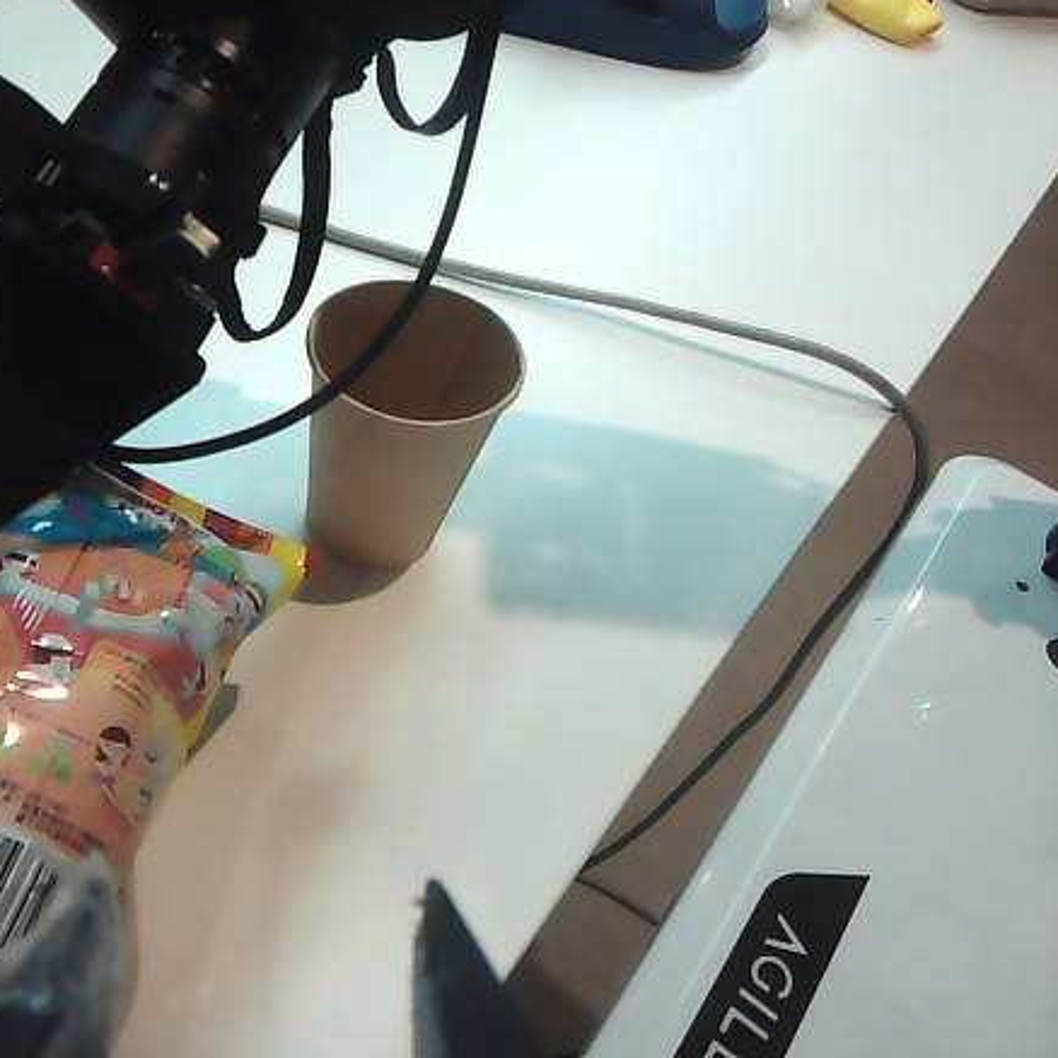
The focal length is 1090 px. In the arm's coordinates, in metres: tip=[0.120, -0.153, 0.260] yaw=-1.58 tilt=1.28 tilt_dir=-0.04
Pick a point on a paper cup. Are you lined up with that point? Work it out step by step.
Paper cup: pixel (394, 443)
Going straight down, the gripper lands: below the picture
Error right in the picture ≈ 0.031 m
Error up in the picture ≈ 0.219 m
Picture right, in the arm's axes = (cos(yaw), sin(yaw)) = (cos(-1.58), sin(-1.58)) = (-0.009, -1.000)
Picture up, in the arm's axes = (-sin(yaw), cos(yaw)) = (1.000, -0.009)
Move = error right × picture right + error up × picture up = 0.031 × (-0.009, -1.000) + 0.219 × (1.000, -0.009) = (0.219, -0.033) m
New position = tip + move = (0.120, -0.153) + (0.219, -0.033) = (0.339, -0.186) m
Length of the move = √(0.219² + (-0.033)²) = 0.221 m
Lined up (within 0.02 m)? 0.221 ≥ 0.02, so no
